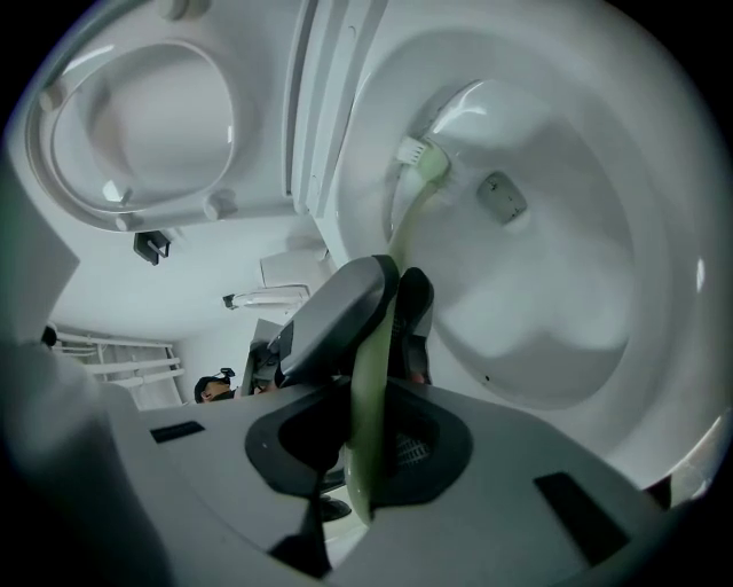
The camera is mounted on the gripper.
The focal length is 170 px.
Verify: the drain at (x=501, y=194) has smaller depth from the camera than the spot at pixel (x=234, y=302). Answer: Yes.
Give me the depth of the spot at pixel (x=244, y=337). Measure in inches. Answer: Around 95.4 inches.
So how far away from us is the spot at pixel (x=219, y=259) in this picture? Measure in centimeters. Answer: Around 95.2 centimeters.
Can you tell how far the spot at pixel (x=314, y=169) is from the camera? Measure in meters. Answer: Around 0.230 meters.
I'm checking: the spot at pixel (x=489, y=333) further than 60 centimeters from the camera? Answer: No.
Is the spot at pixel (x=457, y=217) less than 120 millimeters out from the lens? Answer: No.
